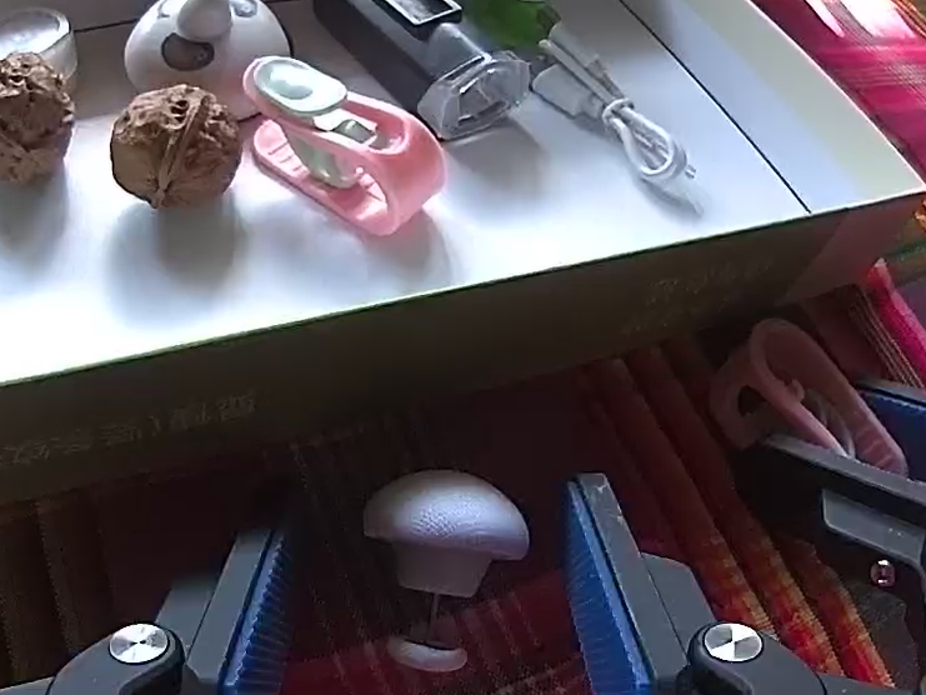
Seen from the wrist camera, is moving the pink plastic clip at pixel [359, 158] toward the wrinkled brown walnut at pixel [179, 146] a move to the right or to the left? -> left
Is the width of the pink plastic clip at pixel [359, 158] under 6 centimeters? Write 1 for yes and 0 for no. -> 1
